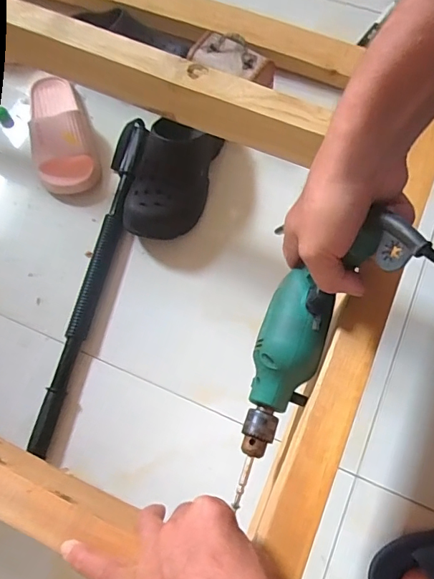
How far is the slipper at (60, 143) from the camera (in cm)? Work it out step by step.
Edges: (46, 76), (75, 194)
Physical span parallel to the image plane ≈ 20.3 cm
Span in pixels = √((75 - 46)² + (194 - 76)²) = 122 px
Focal length ≈ 460 px
Distance = focal length × physical span / span in pixels = 460 × 20.3 / 122 = 76.5 cm
